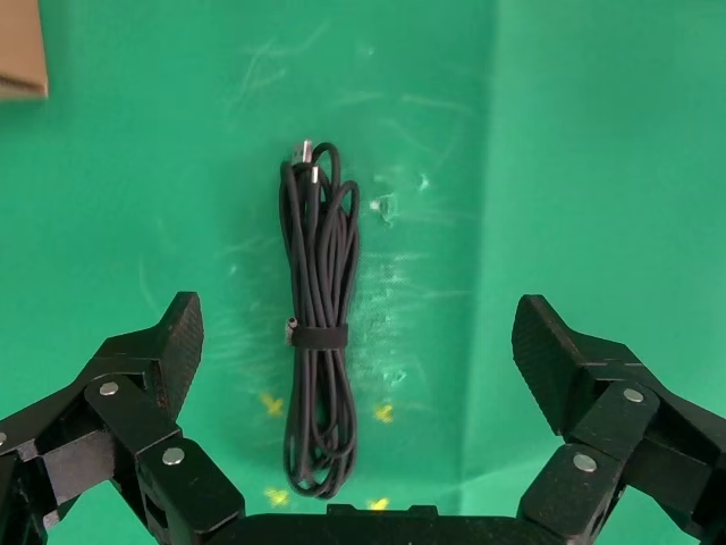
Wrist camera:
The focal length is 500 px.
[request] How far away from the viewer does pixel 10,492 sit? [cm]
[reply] 8 cm.
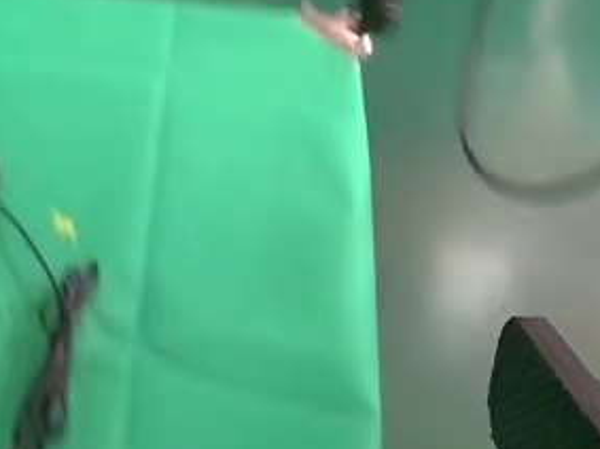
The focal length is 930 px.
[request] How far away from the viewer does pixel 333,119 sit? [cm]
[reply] 74 cm.
